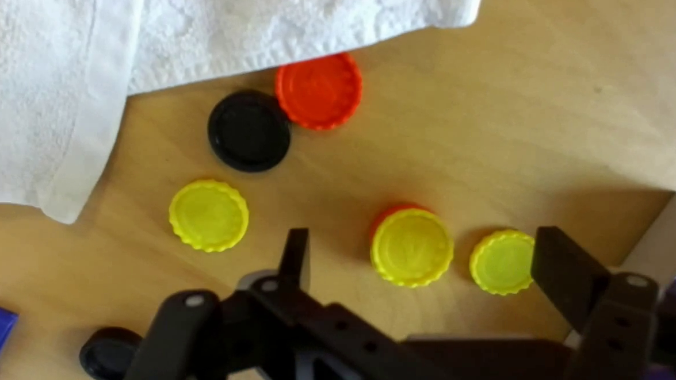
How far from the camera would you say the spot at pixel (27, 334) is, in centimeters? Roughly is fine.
Maybe 21 cm.
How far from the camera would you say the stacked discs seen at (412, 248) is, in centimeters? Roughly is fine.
Maybe 18 cm.
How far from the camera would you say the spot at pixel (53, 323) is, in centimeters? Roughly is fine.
Maybe 20 cm.
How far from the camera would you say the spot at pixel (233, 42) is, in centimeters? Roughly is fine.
Maybe 15 cm.
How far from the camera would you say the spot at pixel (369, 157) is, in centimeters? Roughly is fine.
Maybe 17 cm.
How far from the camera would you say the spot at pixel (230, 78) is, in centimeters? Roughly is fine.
Maybe 16 cm.
